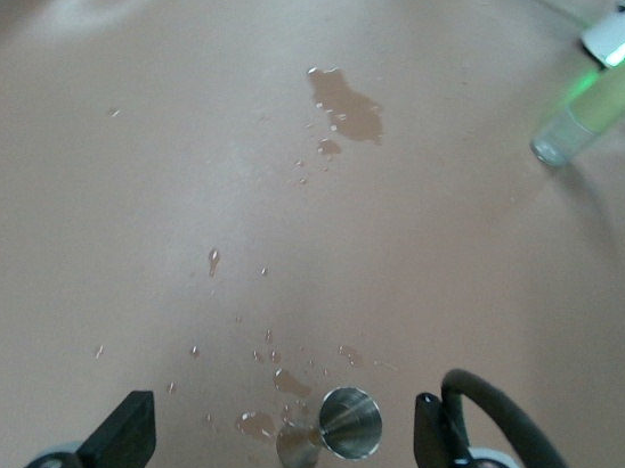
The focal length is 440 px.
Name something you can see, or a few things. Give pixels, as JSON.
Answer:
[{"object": "stemmed glass", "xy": [338, 426]}]

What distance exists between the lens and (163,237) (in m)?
0.451

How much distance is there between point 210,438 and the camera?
0.367 metres

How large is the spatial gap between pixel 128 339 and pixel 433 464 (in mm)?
332

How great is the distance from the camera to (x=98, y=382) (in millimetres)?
362

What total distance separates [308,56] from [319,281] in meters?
0.386

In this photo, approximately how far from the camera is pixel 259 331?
16.96 inches

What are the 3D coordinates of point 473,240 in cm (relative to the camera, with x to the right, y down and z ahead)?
(21.8, 0.9, 59.7)

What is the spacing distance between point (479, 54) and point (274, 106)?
0.500 m

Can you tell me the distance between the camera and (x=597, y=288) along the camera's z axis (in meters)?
0.629

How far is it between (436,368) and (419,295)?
0.086 metres

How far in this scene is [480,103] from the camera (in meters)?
0.785

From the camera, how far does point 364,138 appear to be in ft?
2.079

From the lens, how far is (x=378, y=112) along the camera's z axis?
67.4 centimetres

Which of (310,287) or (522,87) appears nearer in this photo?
(310,287)

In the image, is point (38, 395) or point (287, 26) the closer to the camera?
point (38, 395)

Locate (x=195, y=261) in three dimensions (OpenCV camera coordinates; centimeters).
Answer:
(-11.9, 2.8, 44.8)
